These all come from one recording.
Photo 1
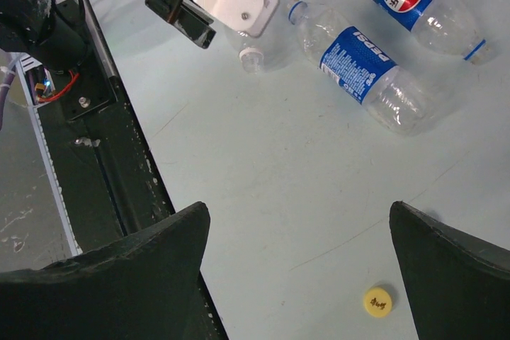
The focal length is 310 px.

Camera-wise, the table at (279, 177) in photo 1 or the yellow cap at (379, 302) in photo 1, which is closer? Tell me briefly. That's the yellow cap.
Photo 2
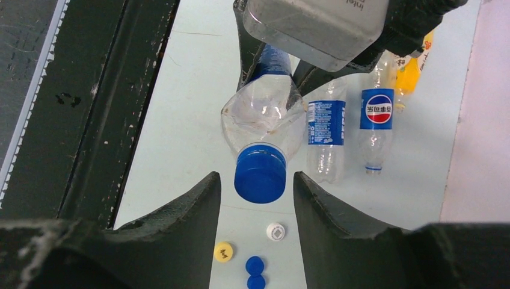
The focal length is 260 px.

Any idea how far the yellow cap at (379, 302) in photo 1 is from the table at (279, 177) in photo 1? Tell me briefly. 7.1 in
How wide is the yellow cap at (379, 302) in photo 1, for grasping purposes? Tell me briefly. roughly 1.3 in
